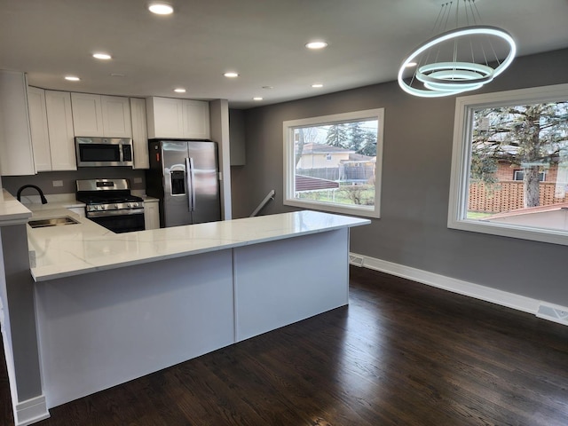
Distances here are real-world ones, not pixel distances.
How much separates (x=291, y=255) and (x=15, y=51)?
2.88 metres

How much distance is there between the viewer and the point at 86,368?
7.41ft

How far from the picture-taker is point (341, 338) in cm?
300

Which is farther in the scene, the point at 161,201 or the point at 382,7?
the point at 161,201

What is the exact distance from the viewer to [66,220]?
3758mm

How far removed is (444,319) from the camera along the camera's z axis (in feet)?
11.0

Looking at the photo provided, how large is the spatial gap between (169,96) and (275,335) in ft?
12.5

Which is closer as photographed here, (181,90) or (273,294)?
(273,294)

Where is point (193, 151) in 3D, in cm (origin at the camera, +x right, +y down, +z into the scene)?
(-134, -92, 543)

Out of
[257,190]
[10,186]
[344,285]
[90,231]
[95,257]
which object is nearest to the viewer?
[95,257]

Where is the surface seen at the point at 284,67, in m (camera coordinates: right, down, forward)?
(0.00, -1.45, 3.64)

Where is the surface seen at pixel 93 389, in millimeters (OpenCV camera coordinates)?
(-1200, 1110, 2295)

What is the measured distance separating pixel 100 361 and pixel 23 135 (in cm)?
291

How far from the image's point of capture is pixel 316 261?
134 inches

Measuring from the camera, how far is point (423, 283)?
4.30 m

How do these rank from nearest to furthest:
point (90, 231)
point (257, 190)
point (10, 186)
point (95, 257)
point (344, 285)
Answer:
point (95, 257), point (90, 231), point (344, 285), point (10, 186), point (257, 190)

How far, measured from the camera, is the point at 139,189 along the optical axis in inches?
230

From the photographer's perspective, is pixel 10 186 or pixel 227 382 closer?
pixel 227 382

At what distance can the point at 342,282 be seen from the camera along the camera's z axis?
365 centimetres

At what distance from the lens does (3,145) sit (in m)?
3.83

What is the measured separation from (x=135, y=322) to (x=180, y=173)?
10.6 ft

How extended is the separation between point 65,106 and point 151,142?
3.80 feet

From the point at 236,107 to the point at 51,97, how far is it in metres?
2.85
